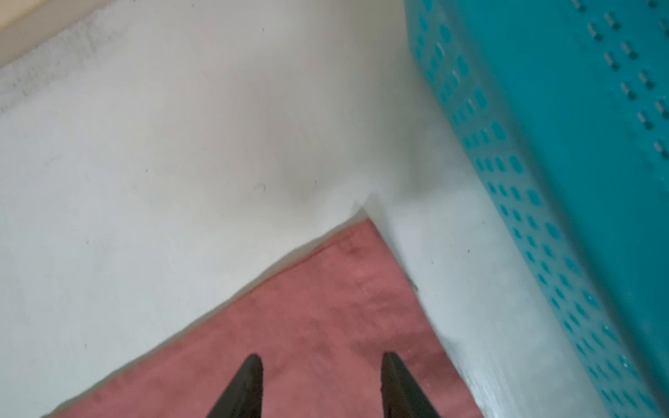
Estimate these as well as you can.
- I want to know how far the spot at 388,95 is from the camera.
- 14.8 cm.
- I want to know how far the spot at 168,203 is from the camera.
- 15.0 cm.
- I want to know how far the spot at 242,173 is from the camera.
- 15.0 cm.
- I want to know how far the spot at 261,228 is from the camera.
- 15.0 cm.
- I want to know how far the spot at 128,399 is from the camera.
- 15.1 cm.
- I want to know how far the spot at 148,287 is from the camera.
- 15.1 cm.
